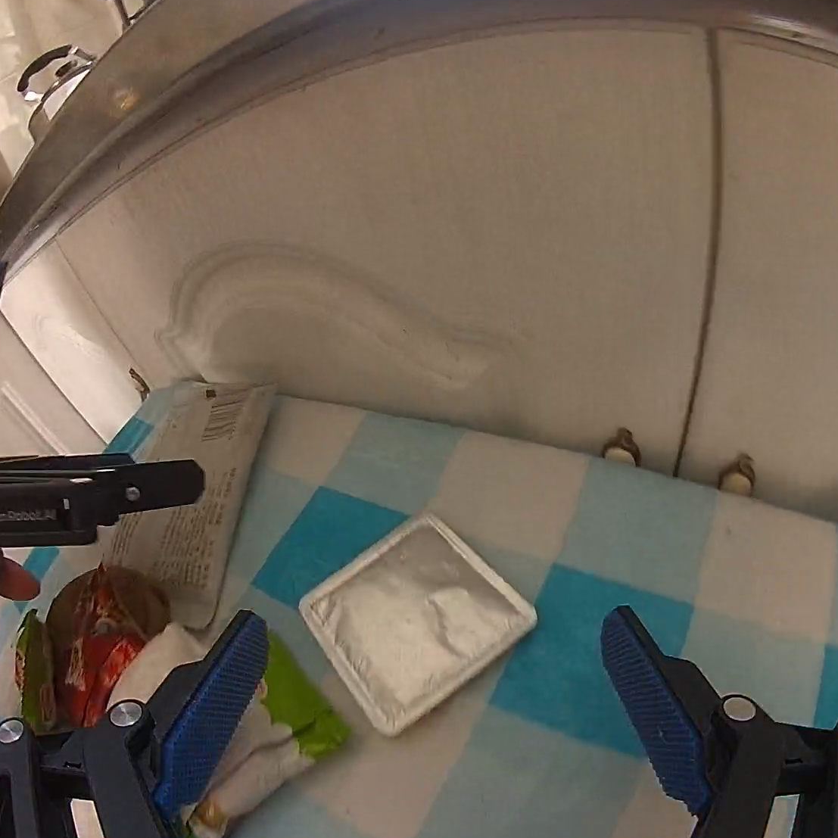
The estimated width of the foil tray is 3 inches.
